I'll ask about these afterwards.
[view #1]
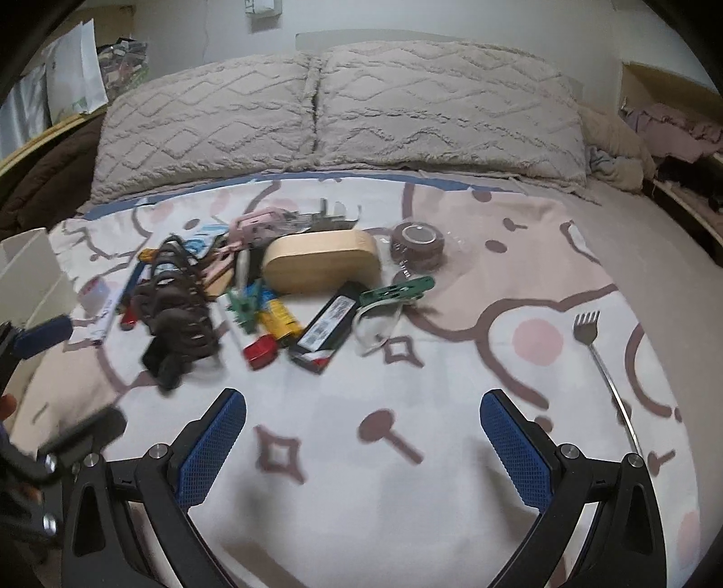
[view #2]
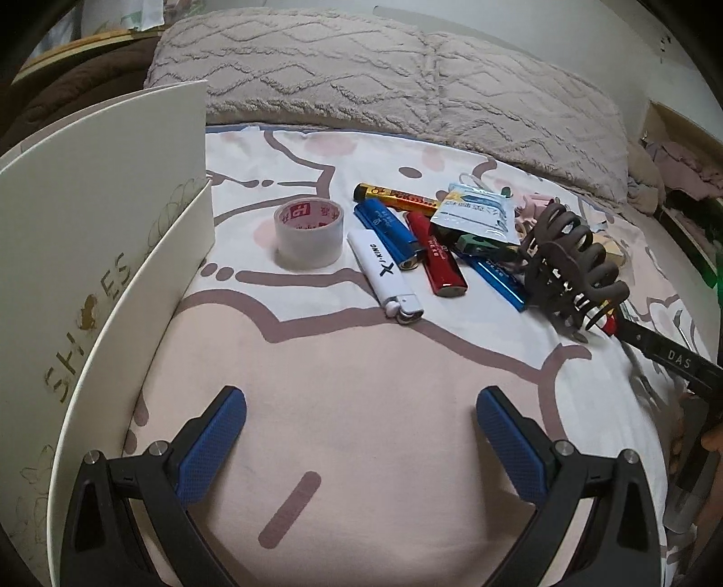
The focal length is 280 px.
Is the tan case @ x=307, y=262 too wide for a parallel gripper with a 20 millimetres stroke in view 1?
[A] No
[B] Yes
[B] Yes
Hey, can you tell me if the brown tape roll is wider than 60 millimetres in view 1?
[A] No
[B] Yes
[A] No
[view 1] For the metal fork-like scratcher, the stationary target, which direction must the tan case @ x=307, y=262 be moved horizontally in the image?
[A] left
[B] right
[B] right
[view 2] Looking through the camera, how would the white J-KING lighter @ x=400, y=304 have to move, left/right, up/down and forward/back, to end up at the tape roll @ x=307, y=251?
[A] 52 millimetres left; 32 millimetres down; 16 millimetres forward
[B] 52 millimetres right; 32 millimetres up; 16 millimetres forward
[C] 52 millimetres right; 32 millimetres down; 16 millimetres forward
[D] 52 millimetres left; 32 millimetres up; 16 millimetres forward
[D] 52 millimetres left; 32 millimetres up; 16 millimetres forward
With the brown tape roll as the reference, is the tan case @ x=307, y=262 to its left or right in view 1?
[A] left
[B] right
[A] left
